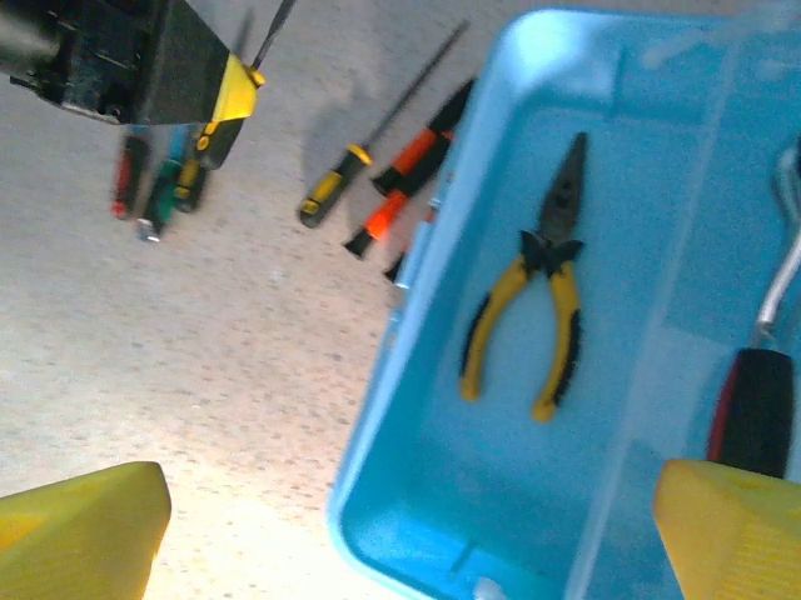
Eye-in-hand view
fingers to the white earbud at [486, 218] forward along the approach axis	Can't see any white earbud
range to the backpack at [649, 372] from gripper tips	No backpack in this image
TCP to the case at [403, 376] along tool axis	12.2cm
